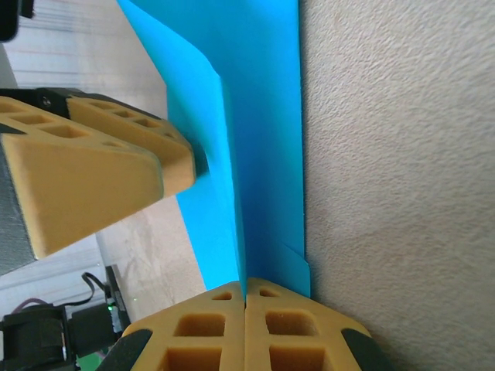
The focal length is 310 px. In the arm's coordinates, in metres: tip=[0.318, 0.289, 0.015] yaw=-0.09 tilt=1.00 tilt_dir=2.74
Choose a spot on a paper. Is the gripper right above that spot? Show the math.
Paper: pixel (224, 56)
Going straight down, the gripper lands at: (268, 285)
Offset right in the picture: about -0.012 m
Offset up in the picture: about 0.071 m
Picture right, in the arm's axes = (cos(yaw), sin(yaw)) = (cos(-0.09), sin(-0.09)) = (0.996, -0.090)
Picture up, in the arm's axes = (-sin(yaw), cos(yaw)) = (0.090, 0.996)
Move = offset right * picture right + offset up * picture up = -0.012 * (0.996, -0.090) + 0.071 * (0.090, 0.996) = (-0.006, 0.072) m
Target = tip + move = (0.318, 0.289) + (-0.006, 0.072) = (0.312, 0.361) m
Distance to move = sqrt((-0.006)^2 + 0.072^2) = 0.072 m
Lined up (within 0.02 m)? 0.072 >= 0.02, so no
